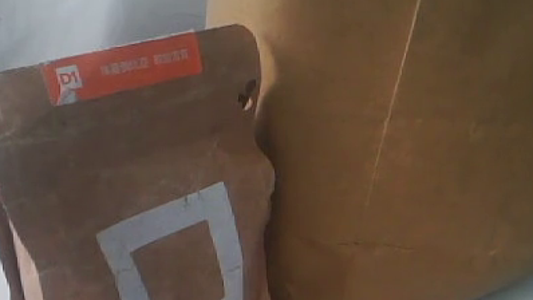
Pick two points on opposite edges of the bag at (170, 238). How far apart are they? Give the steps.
True span: about 11.5 cm
Endpoints: (6, 272), (266, 219)
Span in the image = sqrt((266 - 6)^2 + (272 - 219)^2) = 265 px
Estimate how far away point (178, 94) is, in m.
0.253
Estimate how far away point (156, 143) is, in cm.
25.4
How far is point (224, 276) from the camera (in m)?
0.287
